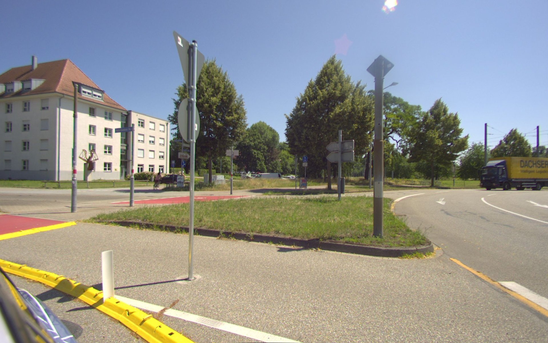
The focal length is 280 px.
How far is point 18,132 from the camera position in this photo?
4088 cm

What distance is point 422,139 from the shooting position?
124 ft

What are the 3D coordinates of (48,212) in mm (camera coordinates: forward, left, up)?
(10482, 8128, -1505)

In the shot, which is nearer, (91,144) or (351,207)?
(351,207)

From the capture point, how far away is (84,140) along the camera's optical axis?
1653 inches

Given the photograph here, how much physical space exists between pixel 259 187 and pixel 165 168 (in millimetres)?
36680

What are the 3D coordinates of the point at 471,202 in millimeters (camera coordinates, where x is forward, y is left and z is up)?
(14468, -10273, -1570)

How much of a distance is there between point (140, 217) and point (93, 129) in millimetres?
43180

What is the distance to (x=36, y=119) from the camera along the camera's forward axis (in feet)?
130

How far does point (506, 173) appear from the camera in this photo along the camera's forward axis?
103ft

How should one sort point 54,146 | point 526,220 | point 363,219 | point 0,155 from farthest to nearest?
point 0,155
point 54,146
point 526,220
point 363,219

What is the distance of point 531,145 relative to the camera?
1893 inches

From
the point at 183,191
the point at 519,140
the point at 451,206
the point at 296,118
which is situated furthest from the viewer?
the point at 519,140

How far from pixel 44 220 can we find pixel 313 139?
1910 cm

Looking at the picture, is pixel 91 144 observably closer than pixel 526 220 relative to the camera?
No

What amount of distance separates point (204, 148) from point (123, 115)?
98.2 feet

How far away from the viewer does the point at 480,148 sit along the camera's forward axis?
74.9 meters

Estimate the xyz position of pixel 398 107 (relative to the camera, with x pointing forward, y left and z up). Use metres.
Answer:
(39.91, -18.00, 8.51)

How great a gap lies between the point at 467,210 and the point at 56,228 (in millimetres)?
14240

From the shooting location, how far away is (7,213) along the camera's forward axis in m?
10.2

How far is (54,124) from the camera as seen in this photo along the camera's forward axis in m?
38.7

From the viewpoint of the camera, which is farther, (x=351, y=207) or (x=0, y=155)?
(x=0, y=155)

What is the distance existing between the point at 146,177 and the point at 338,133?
1309 inches
